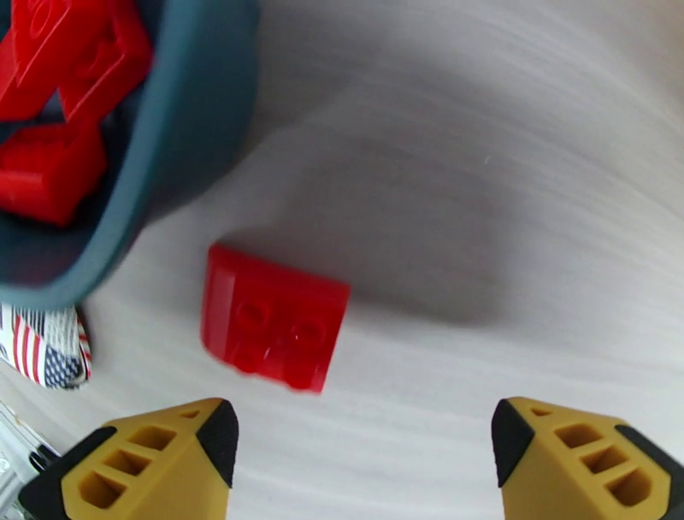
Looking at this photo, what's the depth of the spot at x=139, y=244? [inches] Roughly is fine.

4 inches or so.

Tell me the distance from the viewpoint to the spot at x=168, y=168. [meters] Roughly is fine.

Somewhere near 0.05 meters.

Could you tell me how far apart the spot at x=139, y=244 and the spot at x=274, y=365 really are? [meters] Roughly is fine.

About 0.07 meters apart.

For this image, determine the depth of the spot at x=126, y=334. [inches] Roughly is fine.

5 inches or so.

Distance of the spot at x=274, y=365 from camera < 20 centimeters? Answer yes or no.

yes

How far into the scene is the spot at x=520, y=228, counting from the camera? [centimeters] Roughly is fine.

I'd estimate 11 centimeters.

